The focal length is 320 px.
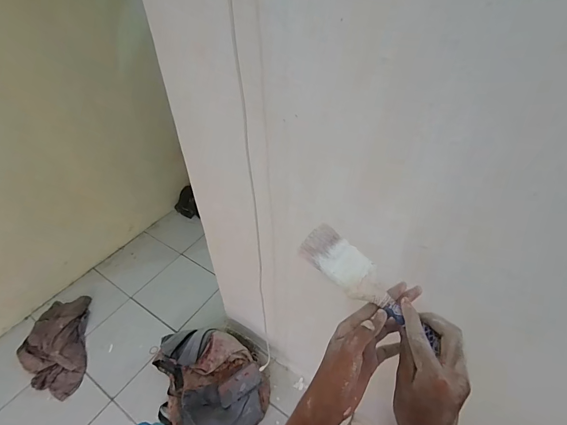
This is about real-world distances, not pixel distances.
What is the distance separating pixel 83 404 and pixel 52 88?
1165 millimetres

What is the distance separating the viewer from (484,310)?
1.026 metres

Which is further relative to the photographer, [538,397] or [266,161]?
[538,397]

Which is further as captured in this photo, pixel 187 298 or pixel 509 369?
pixel 187 298

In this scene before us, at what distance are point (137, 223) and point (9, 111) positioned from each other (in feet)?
2.624

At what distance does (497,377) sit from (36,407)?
5.126ft

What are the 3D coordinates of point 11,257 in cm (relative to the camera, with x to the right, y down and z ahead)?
(-103.9, 17.3, 120.1)

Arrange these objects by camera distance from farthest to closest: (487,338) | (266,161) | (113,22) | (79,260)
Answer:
(79,260) > (113,22) > (487,338) > (266,161)

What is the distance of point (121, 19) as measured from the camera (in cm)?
132.4

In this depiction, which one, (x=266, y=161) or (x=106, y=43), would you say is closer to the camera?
(x=266, y=161)

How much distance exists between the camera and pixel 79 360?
4.064ft

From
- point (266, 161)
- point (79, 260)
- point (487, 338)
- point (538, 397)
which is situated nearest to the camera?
point (266, 161)

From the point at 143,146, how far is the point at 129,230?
0.451 metres

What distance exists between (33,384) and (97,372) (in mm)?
223

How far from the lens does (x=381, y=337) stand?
39.1 cm

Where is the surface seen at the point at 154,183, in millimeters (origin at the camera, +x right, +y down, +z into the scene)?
(-721, -162, 1778)

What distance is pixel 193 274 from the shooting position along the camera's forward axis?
4.990ft

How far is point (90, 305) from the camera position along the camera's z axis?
4.667 ft

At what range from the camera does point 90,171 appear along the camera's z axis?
4.715 feet

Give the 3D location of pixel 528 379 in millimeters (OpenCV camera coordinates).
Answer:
(702, 481, 907)

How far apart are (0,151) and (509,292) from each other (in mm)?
1704

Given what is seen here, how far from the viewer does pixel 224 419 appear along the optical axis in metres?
1.017

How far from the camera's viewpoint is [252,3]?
433mm
